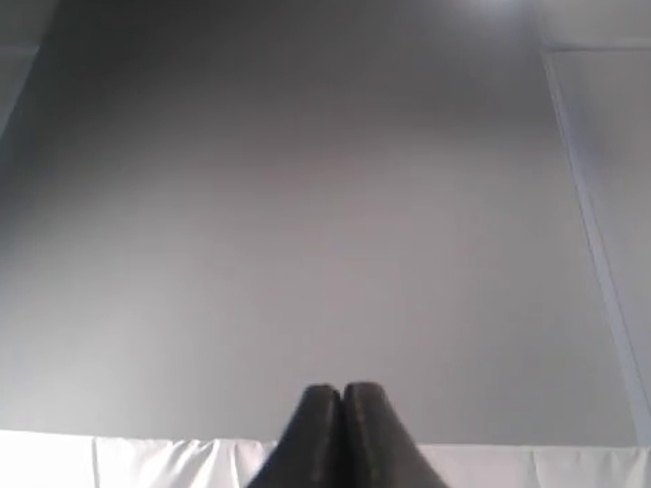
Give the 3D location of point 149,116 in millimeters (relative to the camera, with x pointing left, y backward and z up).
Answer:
(418, -1643, 303)

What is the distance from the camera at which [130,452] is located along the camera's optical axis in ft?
3.79

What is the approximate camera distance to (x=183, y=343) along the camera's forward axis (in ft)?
4.15

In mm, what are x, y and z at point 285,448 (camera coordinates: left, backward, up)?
(5, -92, -28)

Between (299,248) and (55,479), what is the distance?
23.23 inches

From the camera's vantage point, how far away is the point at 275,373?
121.0 cm

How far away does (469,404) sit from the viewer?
114.2 centimetres

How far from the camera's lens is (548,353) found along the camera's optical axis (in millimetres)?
1180

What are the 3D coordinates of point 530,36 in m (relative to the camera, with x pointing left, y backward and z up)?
(-0.508, -1.693, 0.514)

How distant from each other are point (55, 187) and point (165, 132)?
0.887ft

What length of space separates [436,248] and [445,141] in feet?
0.95

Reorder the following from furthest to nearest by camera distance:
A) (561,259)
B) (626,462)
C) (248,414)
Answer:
(561,259), (248,414), (626,462)

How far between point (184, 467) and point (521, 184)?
0.85 m

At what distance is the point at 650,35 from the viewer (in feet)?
5.43

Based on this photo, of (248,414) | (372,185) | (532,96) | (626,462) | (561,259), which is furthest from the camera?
(532,96)

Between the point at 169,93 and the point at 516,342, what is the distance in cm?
102.6

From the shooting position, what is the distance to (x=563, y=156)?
144.4 cm

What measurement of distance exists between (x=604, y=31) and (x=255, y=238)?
1.02 m

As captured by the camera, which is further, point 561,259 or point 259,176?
point 259,176

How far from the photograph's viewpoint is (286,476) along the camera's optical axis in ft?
0.28

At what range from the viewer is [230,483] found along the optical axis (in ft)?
3.60

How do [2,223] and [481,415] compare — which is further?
[2,223]
